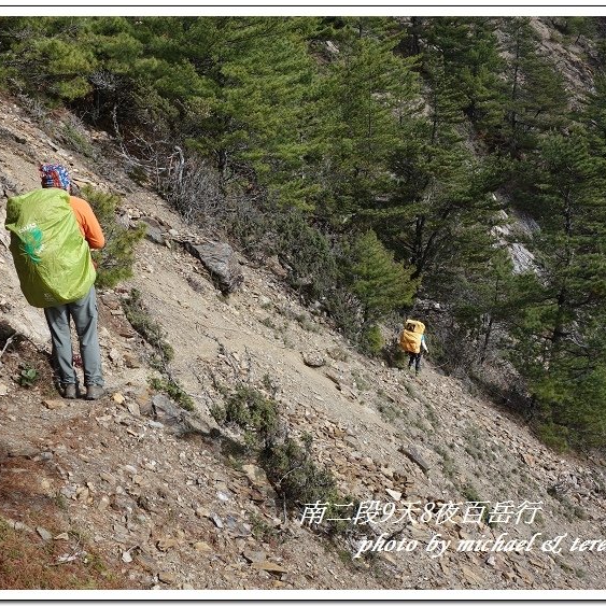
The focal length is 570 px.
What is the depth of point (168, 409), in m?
5.332
